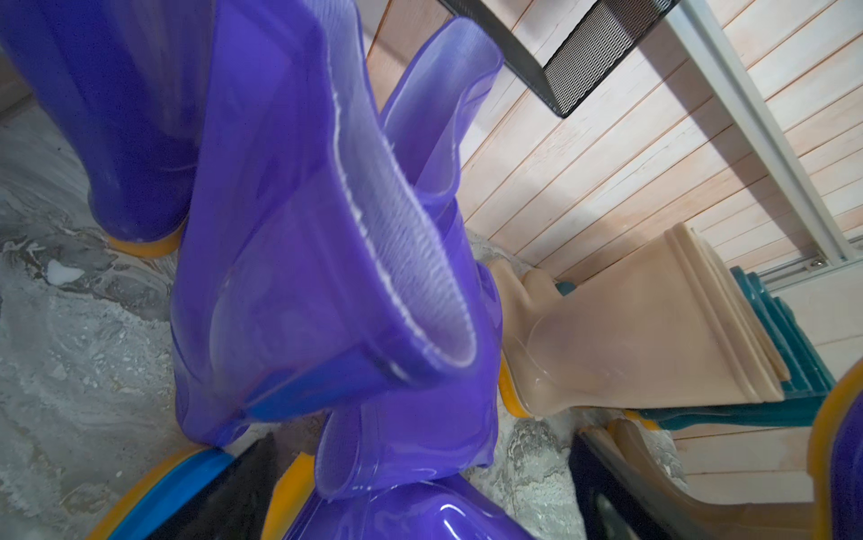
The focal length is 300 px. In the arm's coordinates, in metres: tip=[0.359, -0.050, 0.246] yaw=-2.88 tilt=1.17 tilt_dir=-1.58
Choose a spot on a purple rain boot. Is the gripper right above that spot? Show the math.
Purple rain boot: at (384, 454)
Going straight down, the gripper lands at: (351, 466)
Error right in the image ≈ 0.017 m
Error up in the image ≈ 0.006 m
Image right, in the arm's axes = (cos(yaw), sin(yaw)) = (cos(-2.88), sin(-2.88)) = (-0.966, -0.259)
Image up, in the arm's axes = (-sin(yaw), cos(yaw)) = (0.259, -0.966)
Move = error right × image right + error up × image up = 0.017 × (-0.966, -0.259) + 0.006 × (0.259, -0.966) = (-0.015, -0.010) m
Goal = tip + move = (0.359, -0.050) + (-0.015, -0.010) = (0.344, -0.060) m
Length of the move = √((-0.015)² + (-0.010)²) = 0.018 m
Lined up (within 0.02 m)? 0.018 < 0.02, so yes
